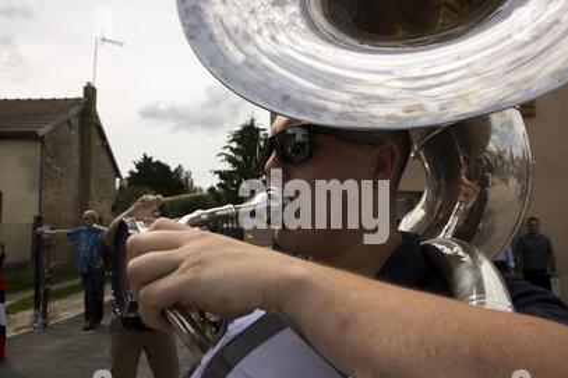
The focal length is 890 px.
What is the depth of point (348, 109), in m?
0.846
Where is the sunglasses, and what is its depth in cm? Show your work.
Pixel: (302, 142)
Opposite edges: (257, 149), (381, 140)
Size in pixels = sqrt((381 - 257)^2 + (149 - 140)^2) = 124 px
True size ≈ 14.0 cm
Depth = focal length * true size / size in pixels = 890 * 14.0 / 124 = 100.5 cm
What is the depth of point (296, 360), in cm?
81.0
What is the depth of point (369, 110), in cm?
84.6
